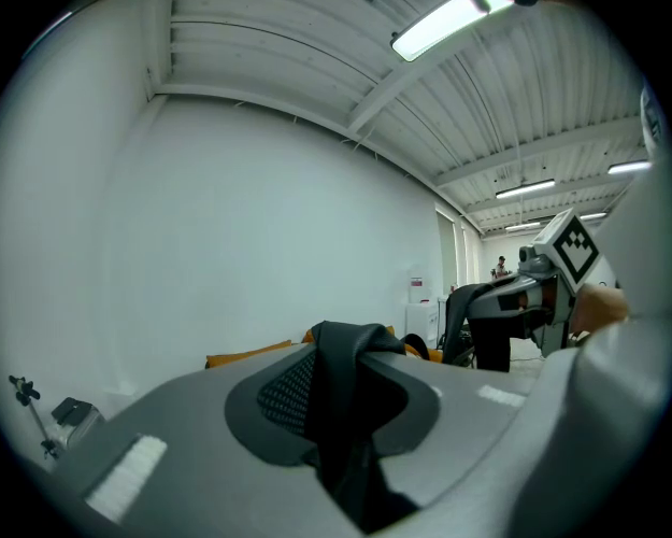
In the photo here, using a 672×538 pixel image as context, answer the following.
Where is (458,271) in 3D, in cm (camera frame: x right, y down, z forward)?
(306.4, 7.1, 351.2)

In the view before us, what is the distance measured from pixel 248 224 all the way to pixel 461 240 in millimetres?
4963

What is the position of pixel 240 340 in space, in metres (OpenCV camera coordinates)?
(-0.660, 0.497, 0.973)

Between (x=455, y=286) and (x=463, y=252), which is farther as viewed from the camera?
(x=463, y=252)

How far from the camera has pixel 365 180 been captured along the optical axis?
177.3 centimetres

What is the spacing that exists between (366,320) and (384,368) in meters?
1.60

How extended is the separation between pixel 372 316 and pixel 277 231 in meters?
1.23

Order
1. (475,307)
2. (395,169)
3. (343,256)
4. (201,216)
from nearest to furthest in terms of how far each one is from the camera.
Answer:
(475,307) < (201,216) < (343,256) < (395,169)

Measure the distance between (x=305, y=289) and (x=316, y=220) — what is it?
2.007 ft

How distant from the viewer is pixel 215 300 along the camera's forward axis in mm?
917

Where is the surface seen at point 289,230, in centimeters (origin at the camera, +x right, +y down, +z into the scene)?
(-36.7, -30.5, 124.3)

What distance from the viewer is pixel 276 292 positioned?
1150 mm

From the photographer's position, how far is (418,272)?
1.91m

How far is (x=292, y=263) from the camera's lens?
123.6 cm

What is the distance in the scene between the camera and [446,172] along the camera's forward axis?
2.34 meters

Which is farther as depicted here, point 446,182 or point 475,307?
point 446,182

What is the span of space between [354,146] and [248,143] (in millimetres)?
1255

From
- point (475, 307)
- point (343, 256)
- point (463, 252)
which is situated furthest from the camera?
point (463, 252)

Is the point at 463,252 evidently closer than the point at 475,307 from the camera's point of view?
No

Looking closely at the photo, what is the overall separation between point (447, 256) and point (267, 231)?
3628 millimetres

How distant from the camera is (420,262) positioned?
7.403 feet

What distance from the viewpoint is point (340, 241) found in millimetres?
1495

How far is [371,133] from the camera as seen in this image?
1.67 meters
